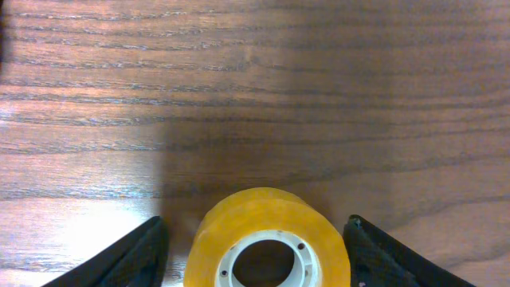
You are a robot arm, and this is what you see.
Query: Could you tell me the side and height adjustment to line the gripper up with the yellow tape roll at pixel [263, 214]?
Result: 0.004m to the right and 0.017m up
